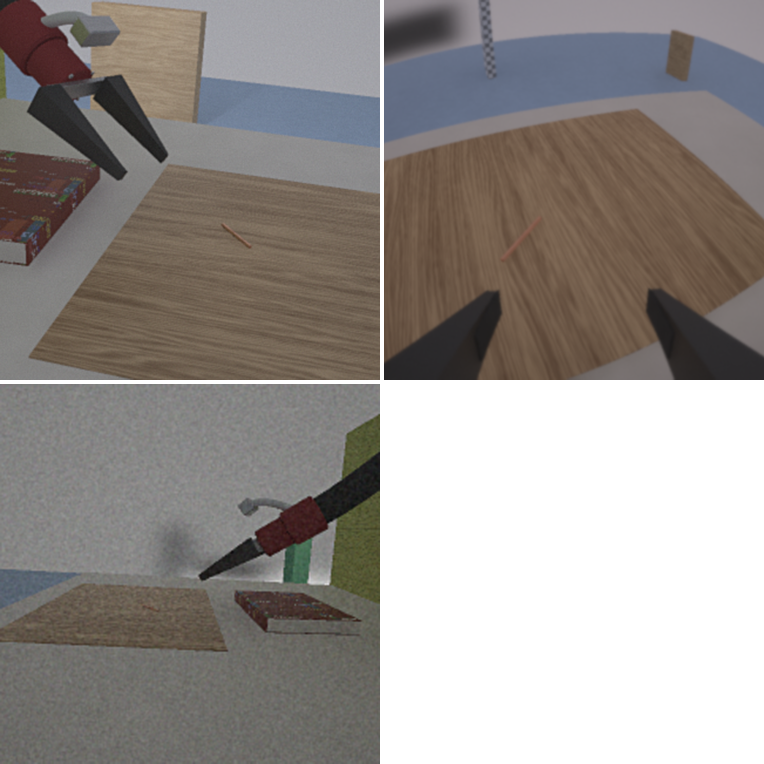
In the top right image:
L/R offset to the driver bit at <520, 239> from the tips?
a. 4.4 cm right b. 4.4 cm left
b
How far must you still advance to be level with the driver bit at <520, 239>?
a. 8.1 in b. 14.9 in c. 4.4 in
c
